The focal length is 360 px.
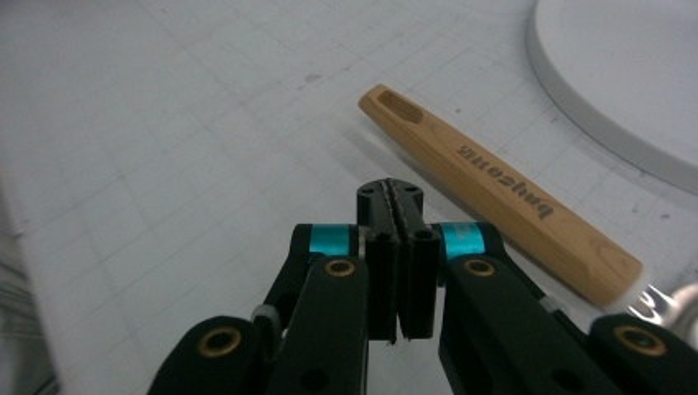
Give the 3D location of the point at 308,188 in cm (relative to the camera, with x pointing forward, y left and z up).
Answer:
(16.1, 1.8, 0.4)

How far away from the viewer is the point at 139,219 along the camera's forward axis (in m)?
0.16

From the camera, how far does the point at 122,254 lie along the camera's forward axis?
0.15m

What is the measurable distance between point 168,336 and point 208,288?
0.02 metres

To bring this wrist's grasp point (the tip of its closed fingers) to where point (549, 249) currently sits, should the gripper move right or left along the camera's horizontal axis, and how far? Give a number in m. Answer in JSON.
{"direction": "right", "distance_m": 0.058}

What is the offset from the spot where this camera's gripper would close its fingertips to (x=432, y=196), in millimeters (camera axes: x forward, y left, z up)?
(40, -27, 9)

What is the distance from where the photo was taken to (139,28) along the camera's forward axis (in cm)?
25.3

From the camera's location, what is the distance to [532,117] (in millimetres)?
170

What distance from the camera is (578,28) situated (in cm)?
18.3

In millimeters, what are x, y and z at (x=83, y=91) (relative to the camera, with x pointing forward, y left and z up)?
(219, 164, 66)

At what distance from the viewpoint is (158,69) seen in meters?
0.22

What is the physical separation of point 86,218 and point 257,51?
0.13 meters

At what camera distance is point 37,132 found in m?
0.20

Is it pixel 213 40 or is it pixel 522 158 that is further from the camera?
pixel 213 40

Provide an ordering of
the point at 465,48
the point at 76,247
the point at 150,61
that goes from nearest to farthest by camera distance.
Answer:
the point at 76,247
the point at 465,48
the point at 150,61

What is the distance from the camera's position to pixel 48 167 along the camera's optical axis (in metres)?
0.19

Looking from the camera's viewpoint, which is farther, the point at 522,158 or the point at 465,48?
the point at 465,48

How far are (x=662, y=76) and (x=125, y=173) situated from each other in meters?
0.26

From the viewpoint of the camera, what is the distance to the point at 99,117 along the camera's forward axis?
0.20 metres

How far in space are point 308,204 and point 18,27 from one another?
29.3 centimetres

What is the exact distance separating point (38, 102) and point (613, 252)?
304 mm

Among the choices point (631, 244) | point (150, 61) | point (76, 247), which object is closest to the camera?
point (631, 244)

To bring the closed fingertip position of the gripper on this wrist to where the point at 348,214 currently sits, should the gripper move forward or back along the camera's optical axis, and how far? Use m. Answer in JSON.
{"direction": "forward", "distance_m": 0.039}

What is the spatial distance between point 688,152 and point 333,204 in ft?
0.46

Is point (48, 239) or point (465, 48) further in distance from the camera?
point (465, 48)

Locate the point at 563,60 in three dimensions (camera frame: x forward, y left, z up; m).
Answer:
(0.171, -0.104, 0.067)

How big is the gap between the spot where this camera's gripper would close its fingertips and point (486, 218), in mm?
48
